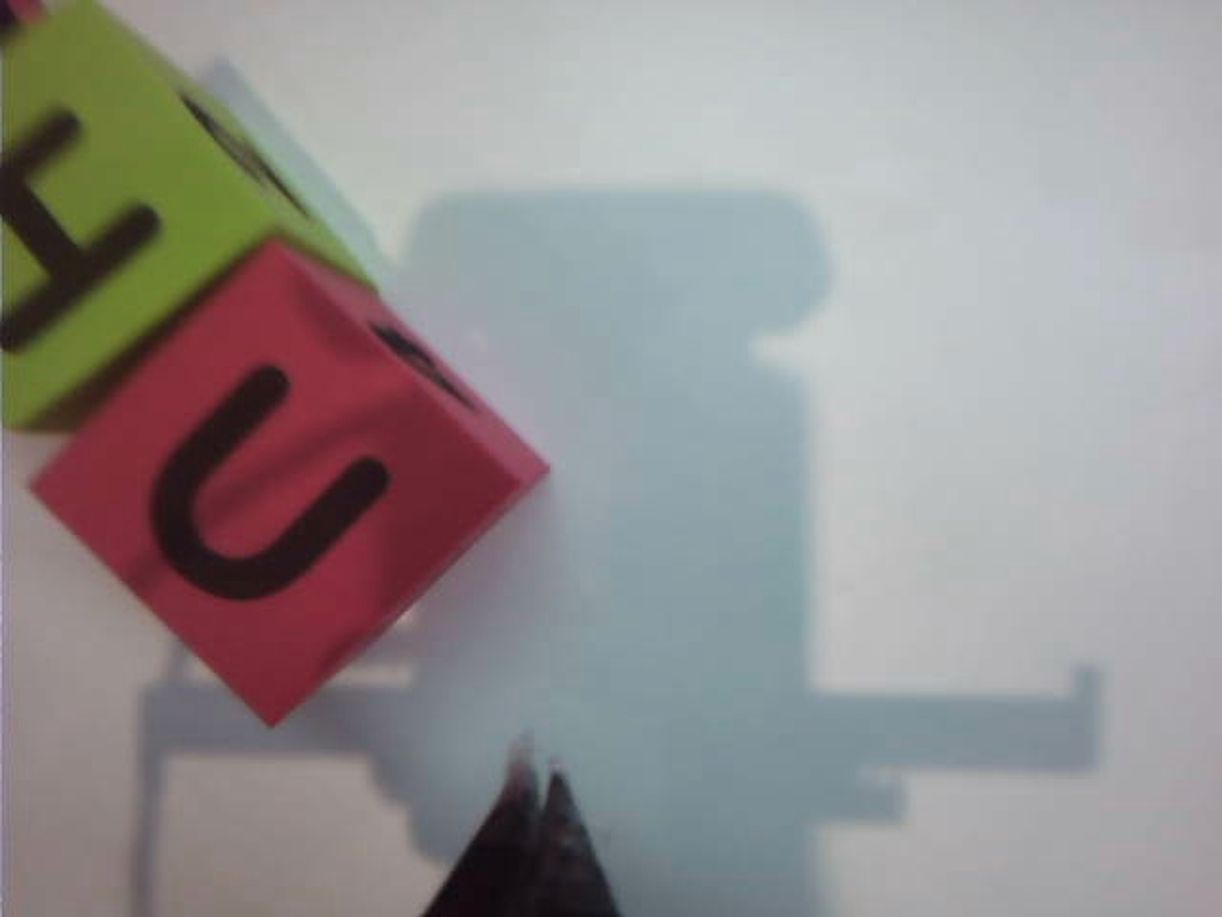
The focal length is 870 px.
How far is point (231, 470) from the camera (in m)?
0.126
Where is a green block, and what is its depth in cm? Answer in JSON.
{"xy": [138, 191], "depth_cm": 13.0}
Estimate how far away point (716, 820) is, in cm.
17.0
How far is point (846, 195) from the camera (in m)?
0.175
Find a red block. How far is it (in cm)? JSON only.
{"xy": [291, 469], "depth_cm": 12.6}
